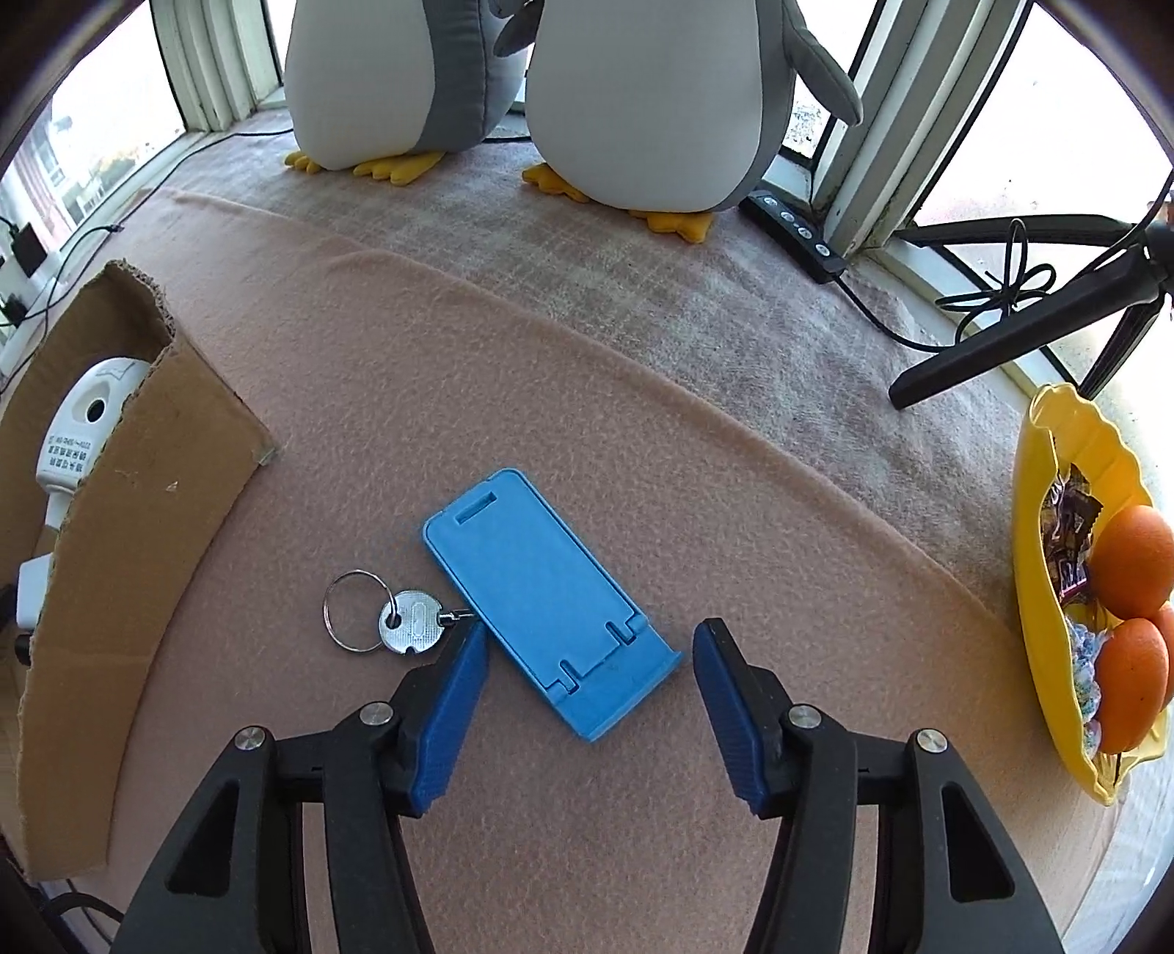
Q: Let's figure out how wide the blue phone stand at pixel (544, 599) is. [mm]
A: 35mm
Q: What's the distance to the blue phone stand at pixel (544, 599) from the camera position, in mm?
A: 120mm
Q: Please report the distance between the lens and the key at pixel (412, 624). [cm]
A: 11.9cm
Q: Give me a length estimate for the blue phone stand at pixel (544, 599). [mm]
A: 77mm
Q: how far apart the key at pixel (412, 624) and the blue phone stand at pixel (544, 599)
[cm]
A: 3.9cm
